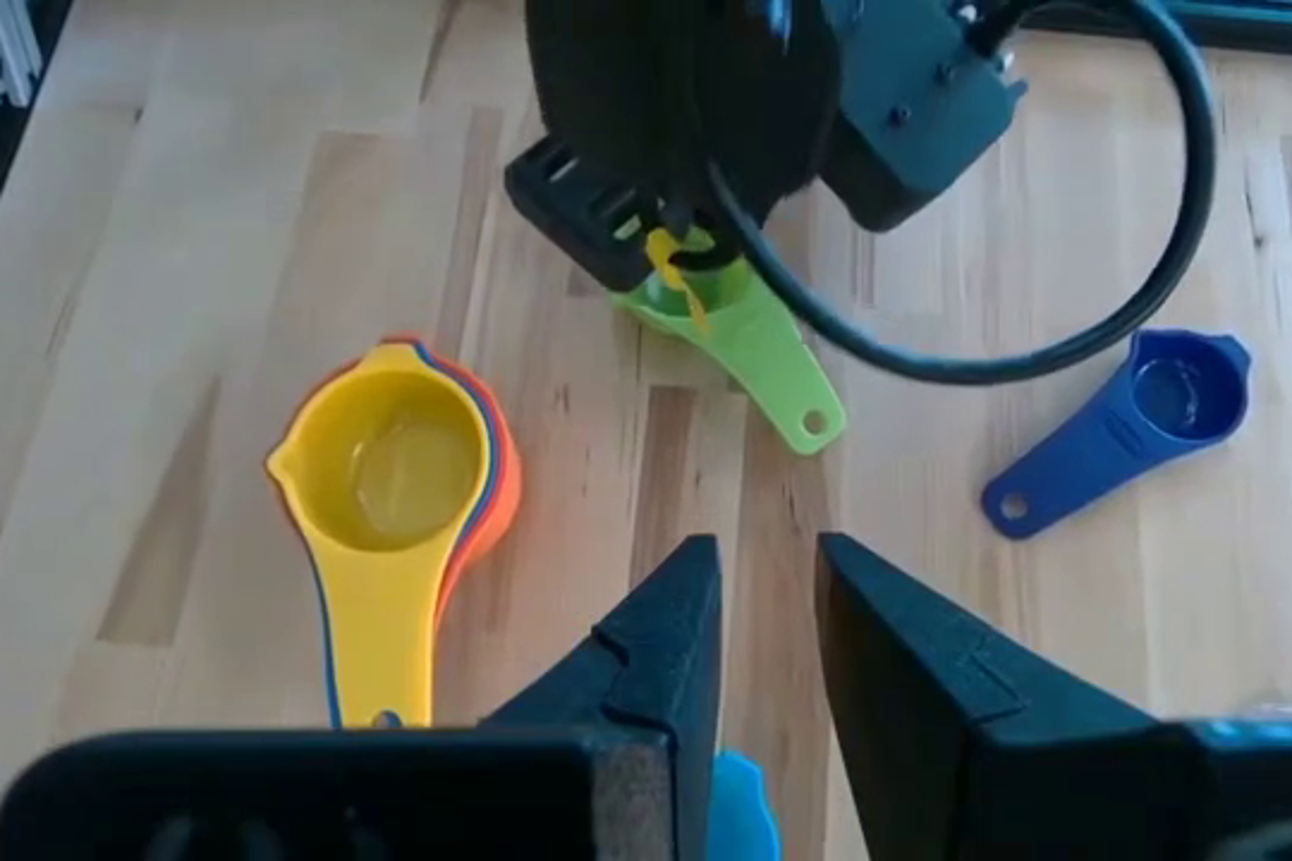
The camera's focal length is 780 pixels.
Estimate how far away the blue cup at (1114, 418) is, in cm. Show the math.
Actual size ≈ 12.8 cm
Edge pixels: (991, 481), (1247, 352)
Apparent size = √((1247 − 991)² + (481 − 352)²) = 287 px
Distance from the camera = focal length × actual size ÷ apparent size = 780 × 12.8 ÷ 287 = 34.8 cm
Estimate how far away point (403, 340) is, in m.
0.289
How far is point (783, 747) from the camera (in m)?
0.314
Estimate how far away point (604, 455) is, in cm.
34.3
